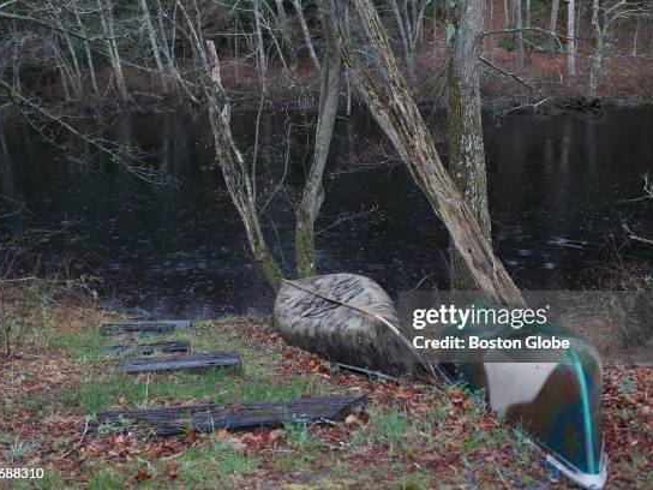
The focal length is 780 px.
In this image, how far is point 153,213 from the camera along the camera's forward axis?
2301 cm

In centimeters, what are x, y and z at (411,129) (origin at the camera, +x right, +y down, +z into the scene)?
(99, -135, 913)

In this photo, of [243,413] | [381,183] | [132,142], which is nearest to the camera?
[243,413]

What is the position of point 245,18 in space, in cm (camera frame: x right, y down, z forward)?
(-395, -1102, 3819)

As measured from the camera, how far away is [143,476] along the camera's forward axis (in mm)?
4900

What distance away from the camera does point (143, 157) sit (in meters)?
28.4

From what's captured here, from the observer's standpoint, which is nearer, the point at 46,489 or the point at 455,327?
the point at 46,489

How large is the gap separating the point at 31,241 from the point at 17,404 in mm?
14233

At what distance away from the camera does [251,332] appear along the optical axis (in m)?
12.4

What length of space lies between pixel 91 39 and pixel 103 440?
6490 mm

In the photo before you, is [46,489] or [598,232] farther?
[598,232]

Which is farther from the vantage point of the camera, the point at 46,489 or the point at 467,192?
the point at 467,192

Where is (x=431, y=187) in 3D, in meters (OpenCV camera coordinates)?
(1.19, -0.65, 8.89)

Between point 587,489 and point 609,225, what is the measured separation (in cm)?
1559

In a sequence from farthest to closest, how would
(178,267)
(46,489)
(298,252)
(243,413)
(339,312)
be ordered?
(178,267)
(298,252)
(339,312)
(243,413)
(46,489)

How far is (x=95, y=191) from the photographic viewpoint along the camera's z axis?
25418mm

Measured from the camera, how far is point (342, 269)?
58.1 feet

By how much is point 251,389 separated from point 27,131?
1294 inches

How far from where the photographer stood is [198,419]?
5.77 meters

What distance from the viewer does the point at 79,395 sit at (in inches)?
267

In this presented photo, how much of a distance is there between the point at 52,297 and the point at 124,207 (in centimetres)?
1011

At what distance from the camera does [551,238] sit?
18.8 m

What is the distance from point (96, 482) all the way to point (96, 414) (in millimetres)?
1258
